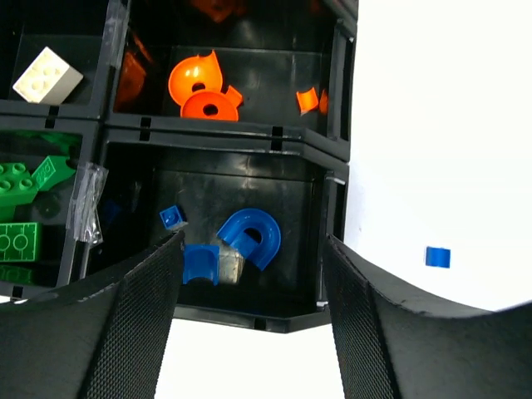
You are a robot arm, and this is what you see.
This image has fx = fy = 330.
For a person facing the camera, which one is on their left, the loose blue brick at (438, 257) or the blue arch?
the loose blue brick
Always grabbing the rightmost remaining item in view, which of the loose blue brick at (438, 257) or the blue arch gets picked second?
the blue arch
